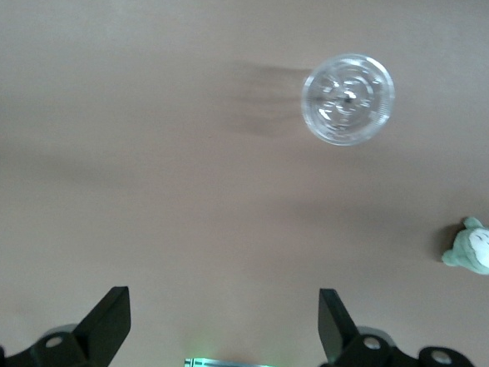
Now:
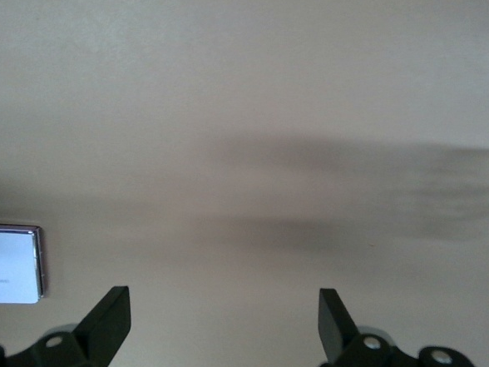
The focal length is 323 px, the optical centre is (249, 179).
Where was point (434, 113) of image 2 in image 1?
[245, 40]
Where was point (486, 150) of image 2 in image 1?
[285, 69]
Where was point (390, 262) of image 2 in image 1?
[225, 150]
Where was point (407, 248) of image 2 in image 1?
[237, 140]
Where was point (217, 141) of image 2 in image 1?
[97, 54]
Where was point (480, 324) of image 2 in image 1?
[296, 202]
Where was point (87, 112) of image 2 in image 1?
[7, 29]
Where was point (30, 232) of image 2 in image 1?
out of view
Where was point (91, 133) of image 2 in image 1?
[11, 44]
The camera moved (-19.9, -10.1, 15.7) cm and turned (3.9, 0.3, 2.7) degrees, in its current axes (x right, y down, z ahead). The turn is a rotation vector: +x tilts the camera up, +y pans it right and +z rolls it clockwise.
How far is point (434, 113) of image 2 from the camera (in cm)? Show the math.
Same point in image 1: (245, 40)
Lens distortion: small
Corrected for the turn = (245, 40) rotated by (-3.9, -0.3, -2.7) degrees = (238, 66)
Parallax in x = 238 - 434 = -196 px
Pixels from centre = 238 - 249 = -11 px
Depth = (focal length * move right - pixels from centre * move ahead) / parallax = (323 * (-19.9) - (-11) * 15.7) / (-196) = (-6427.7 - (-172.7)) / (-196) = -6255 / (-196) = 31.9 cm
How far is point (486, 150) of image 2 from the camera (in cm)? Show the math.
Same point in image 1: (285, 69)
Lens distortion: small
Corrected for the turn = (285, 69) rotated by (-3.9, -0.3, -2.7) degrees = (278, 92)
Parallax in x = 278 - 486 = -208 px
Pixels from centre = 278 - 249 = 29 px
Depth = (focal length * move right - pixels from centre * move ahead) / parallax = (323 * (-19.9) - 29 * 15.7) / (-208) = (-6427.7 - 455.3) / (-208) = -6883 / (-208) = 33.1 cm
